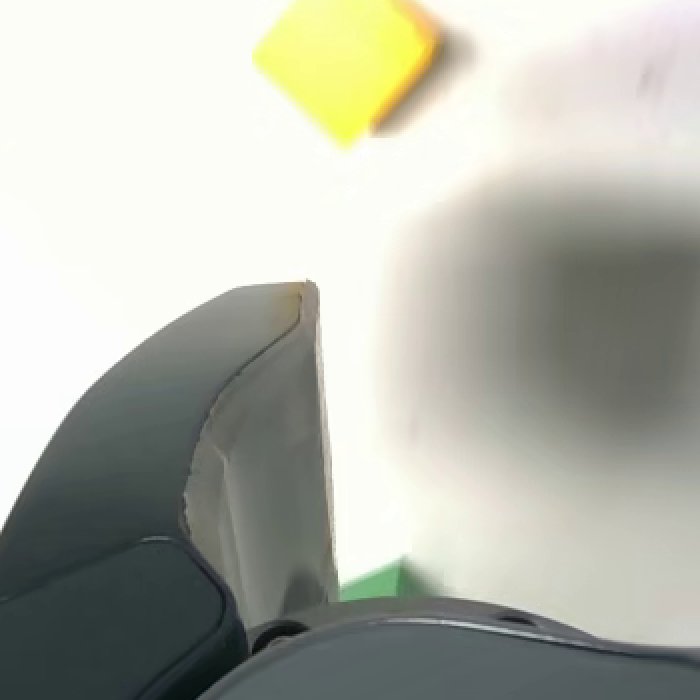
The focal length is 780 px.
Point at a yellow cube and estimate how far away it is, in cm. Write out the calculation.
Location: (353, 43)
Endpoints: (295, 1), (401, 95)
Size in pixels = sqrt((401 - 295)**2 + (95 - 1)**2) = 142 px
True size ~ 4.2 cm
Distance from the camera = focal length * true size / size in pixels = 780 * 4.2 / 142 = 23.1 cm
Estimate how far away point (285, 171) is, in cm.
27.5
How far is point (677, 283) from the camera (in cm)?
26.5
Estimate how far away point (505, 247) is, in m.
0.271
